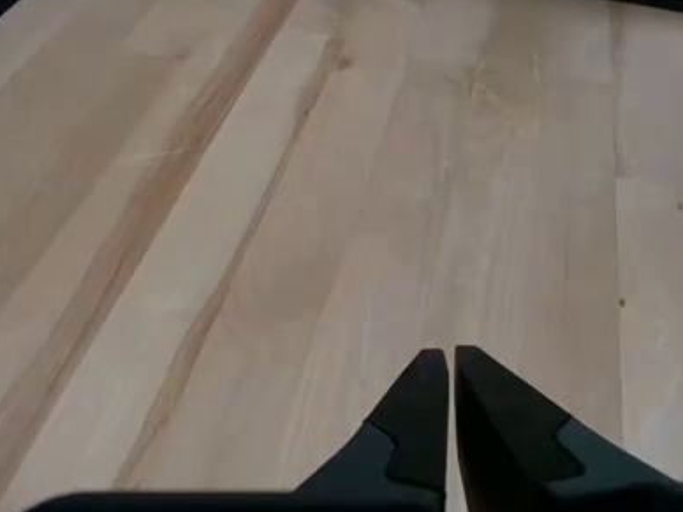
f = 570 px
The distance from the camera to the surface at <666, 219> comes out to 30.7 centimeters.
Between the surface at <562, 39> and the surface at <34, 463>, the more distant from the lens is the surface at <562, 39>.
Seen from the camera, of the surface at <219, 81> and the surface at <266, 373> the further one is the surface at <219, 81>.
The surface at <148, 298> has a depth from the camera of 27.3 centimeters.
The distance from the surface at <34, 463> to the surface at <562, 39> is 41.7 centimeters.
